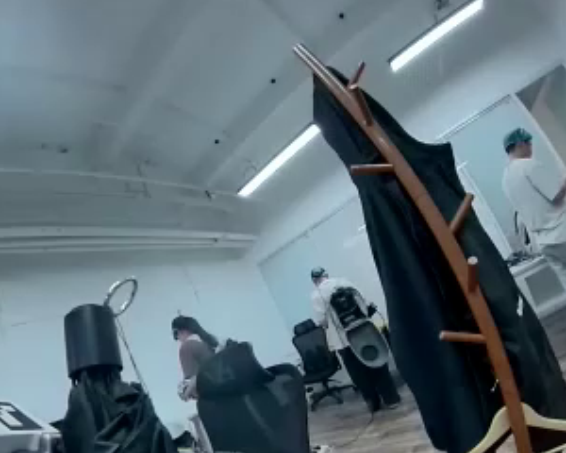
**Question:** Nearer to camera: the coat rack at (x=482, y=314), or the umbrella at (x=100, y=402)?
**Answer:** umbrella

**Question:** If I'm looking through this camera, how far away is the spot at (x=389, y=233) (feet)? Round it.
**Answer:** 2

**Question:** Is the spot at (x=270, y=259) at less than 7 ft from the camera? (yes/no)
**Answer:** no

